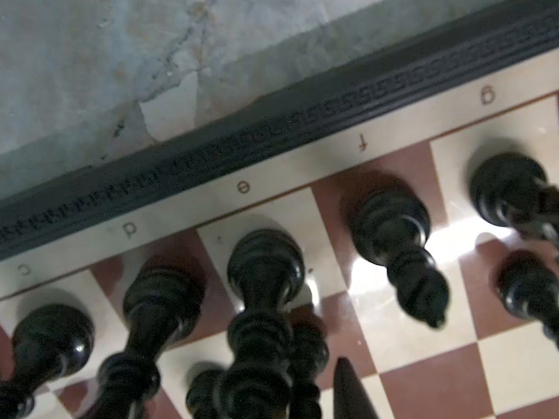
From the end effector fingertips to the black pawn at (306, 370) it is 0.5 cm.
